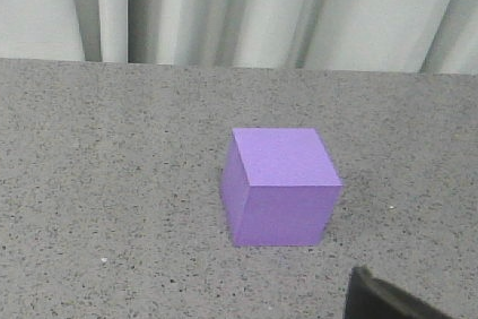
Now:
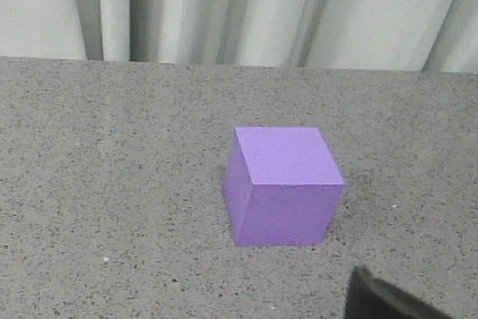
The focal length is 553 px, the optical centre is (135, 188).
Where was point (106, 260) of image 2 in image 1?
[104, 261]
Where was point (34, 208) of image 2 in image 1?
[32, 209]
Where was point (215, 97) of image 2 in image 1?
[213, 99]
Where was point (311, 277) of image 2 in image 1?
[308, 278]
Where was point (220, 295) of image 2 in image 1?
[218, 296]
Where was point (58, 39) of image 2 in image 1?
[56, 40]
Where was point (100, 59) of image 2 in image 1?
[98, 60]
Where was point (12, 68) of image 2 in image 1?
[11, 69]
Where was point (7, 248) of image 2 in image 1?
[5, 249]
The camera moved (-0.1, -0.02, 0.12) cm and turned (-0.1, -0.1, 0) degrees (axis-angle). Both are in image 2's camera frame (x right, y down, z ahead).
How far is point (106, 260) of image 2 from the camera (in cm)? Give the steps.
Match in image 1: (104, 261)
Lens distortion: small
With the camera's turn undone = (104, 261) rotated by (0.1, 0.1, 0) degrees = (105, 260)
Disparity in x = 105 - 106 = -1 px, too small to triangulate
Depth: about 37.8 cm
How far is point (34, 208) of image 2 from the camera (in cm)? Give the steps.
Match in image 1: (32, 209)
Lens distortion: small
With the camera's turn undone = (32, 209) rotated by (0.1, 0.1, 0) degrees = (33, 208)
Disparity in x = 33 - 34 = -1 px, too small to triangulate
Depth: about 41.1 cm
